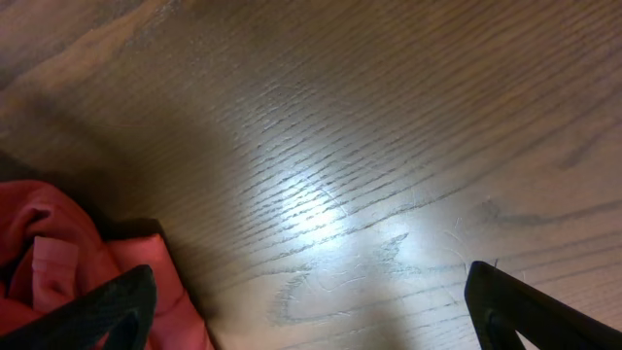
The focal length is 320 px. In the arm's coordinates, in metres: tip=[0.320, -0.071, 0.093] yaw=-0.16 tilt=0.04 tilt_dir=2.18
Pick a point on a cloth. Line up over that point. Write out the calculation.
Cloth: pixel (70, 262)
Spot straight below the gripper: (314, 163)
Gap right in the picture ≈ -0.147 m
Gap up in the picture ≈ -0.055 m
Picture right, in the arm's axes = (cos(yaw), sin(yaw)) = (cos(-0.16), sin(-0.16)) = (0.987, -0.159)
Picture up, in the arm's axes = (-sin(yaw), cos(yaw)) = (0.159, 0.987)
Move = gap right × picture right + gap up × picture up = -0.147 × (0.987, -0.159) + (-0.055) × (0.159, 0.987) = (-0.154, -0.031) m
Goal = tip + move = (0.320, -0.071) + (-0.154, -0.031) = (0.166, -0.102) m
Length of the move = √((-0.154)² + (-0.031)²) = 0.157 m
Lined up before the move (within 0.02 m)? 0.157 ≥ 0.02, so no
